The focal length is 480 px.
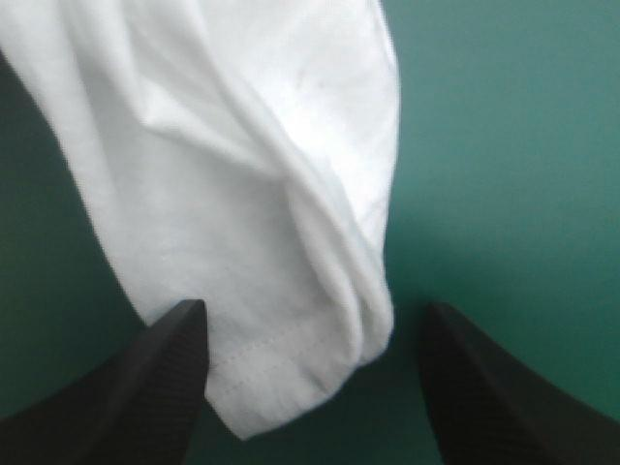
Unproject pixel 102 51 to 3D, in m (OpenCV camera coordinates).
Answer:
(-0.044, -0.034, 0.103)

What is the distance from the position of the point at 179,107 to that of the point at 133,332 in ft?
0.190

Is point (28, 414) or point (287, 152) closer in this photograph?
point (28, 414)

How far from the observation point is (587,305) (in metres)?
0.123

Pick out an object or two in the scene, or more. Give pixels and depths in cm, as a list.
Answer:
- teal-green cover (504, 145): 11.5 cm
- white T-shirt (243, 185): 11.2 cm

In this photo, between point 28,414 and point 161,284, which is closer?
point 28,414

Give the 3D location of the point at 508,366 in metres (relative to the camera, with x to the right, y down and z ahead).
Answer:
(0.037, 0.029, 0.089)

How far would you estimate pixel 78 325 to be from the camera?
0.394 feet

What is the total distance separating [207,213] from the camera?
0.114m

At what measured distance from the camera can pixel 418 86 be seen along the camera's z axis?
0.112 meters

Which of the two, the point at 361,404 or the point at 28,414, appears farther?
the point at 361,404

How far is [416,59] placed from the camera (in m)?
0.111

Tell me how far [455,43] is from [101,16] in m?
0.078

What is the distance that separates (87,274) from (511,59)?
113 millimetres

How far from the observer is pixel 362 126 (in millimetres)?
108

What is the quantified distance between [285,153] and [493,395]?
0.201 feet

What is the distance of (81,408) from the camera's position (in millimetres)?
73

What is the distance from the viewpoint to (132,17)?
0.103 meters
